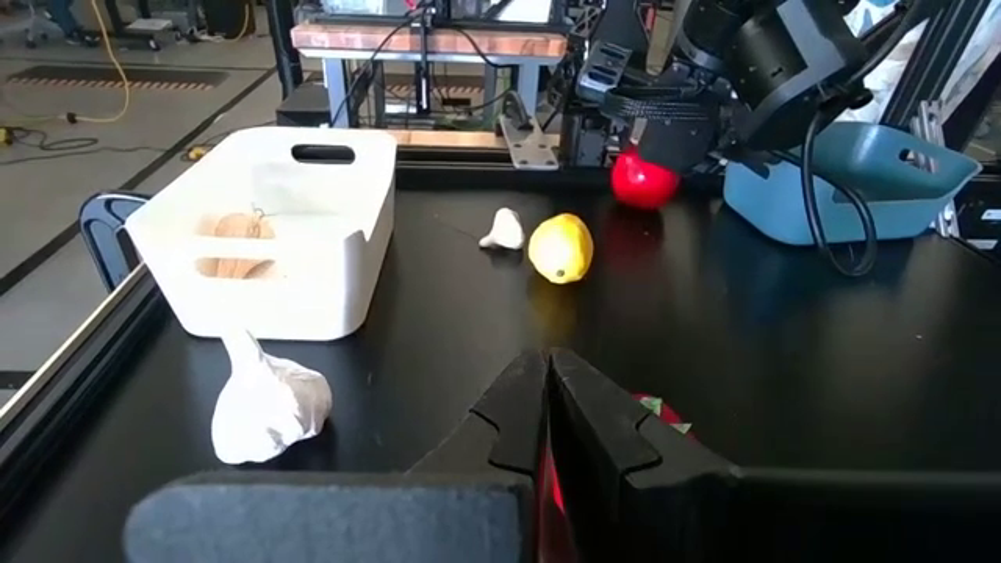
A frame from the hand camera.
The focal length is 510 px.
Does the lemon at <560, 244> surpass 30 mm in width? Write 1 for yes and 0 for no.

1

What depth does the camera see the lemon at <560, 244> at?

It's 39.3 cm away.

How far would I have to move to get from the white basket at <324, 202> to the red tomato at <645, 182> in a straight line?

30.9 cm

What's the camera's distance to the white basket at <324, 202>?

47.1 cm.

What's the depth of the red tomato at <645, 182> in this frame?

The camera is 50.1 cm from the red tomato at <645, 182>.

